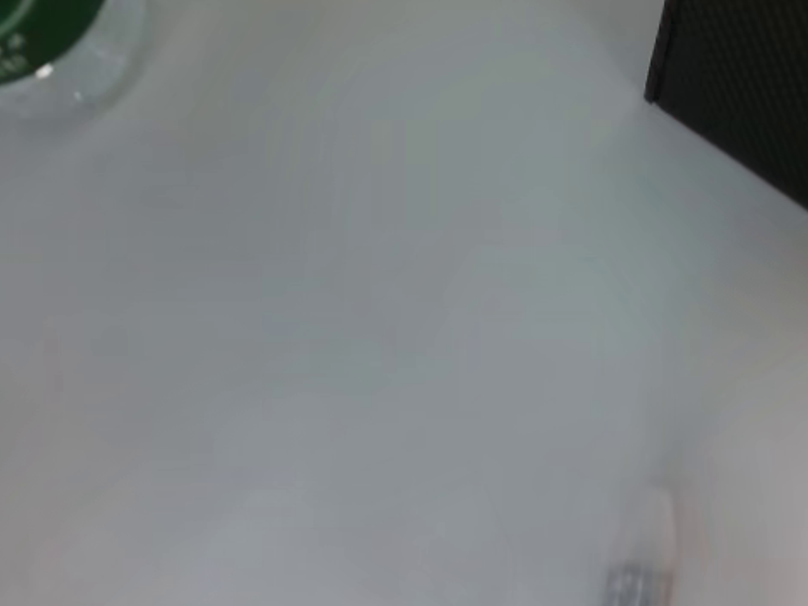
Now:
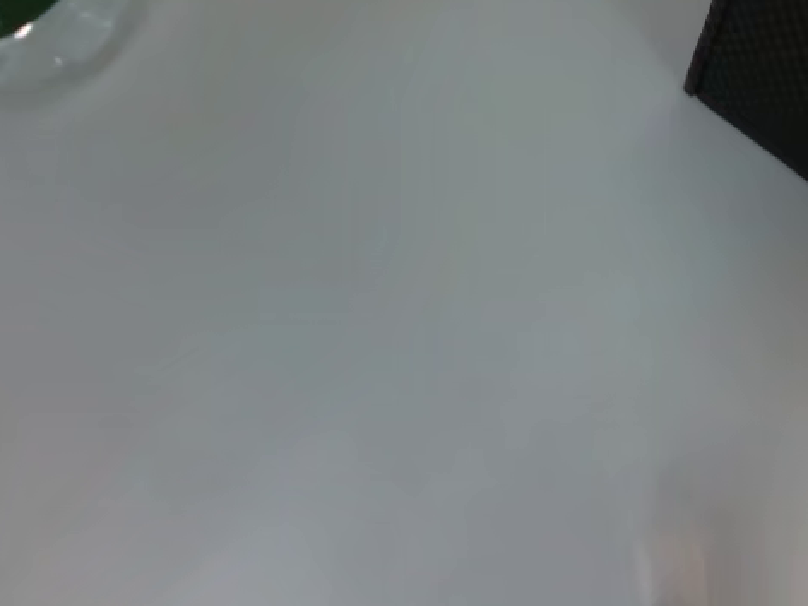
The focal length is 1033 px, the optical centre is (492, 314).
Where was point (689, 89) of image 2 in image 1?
[648, 97]
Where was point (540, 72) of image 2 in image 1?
[513, 88]
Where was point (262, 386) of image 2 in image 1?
[274, 380]
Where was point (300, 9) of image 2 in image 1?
[294, 39]
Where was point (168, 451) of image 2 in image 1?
[191, 442]
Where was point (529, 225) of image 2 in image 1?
[509, 226]
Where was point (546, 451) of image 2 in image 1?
[532, 428]
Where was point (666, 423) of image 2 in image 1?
[639, 399]
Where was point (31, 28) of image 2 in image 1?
[52, 67]
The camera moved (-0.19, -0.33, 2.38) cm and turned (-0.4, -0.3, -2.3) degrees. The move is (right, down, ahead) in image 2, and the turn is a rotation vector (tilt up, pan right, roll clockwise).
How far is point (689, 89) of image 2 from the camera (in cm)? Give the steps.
Match in image 1: (648, 97)
Lens distortion: small
With the camera's turn undone = (648, 97) rotated by (0.4, 0.3, 2.3) degrees = (663, 96)
Shift in x = 663 − 689 = -26 px
Pixels from centre = 663 − 492 = 171 px
Depth = (focal length × move right − pixels from centre × move ahead) ÷ shift = (1033 × (-0.19) − 171 × 2.38) ÷ (-26) = (-196.27 − 406.98) ÷ (-26) = -603.25 ÷ (-26) = 23.2 cm
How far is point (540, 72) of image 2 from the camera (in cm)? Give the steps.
Match in image 1: (513, 88)
Lens distortion: small
With the camera's turn undone = (513, 88) rotated by (0.4, 0.3, 2.3) degrees = (528, 82)
Shift in x = 528 − 540 = -12 px
Pixels from centre = 528 − 492 = 36 px
Depth = (focal length × move right − pixels from centre × move ahead) ÷ shift = (1033 × (-0.19) − 36 × 2.38) ÷ (-12) = (-196.27 − 85.68) ÷ (-12) = -281.95 ÷ (-12) = 23.5 cm
